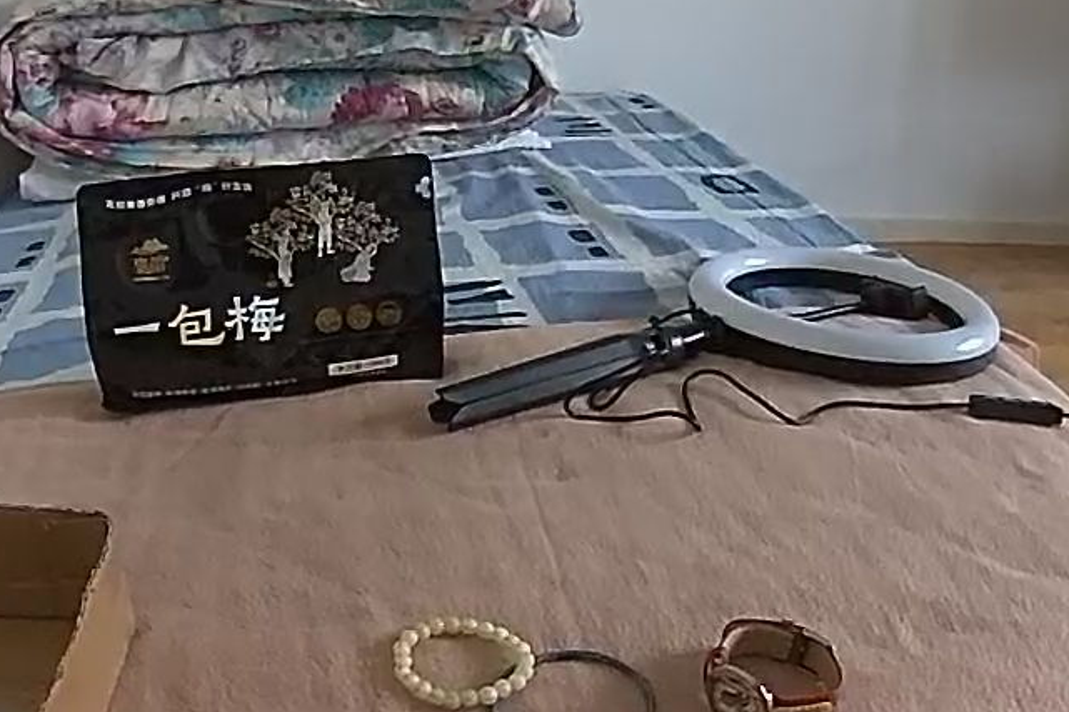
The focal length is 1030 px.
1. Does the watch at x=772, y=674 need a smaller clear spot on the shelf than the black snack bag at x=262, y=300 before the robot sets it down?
yes
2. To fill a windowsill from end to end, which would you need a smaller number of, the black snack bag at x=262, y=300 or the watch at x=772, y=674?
the black snack bag
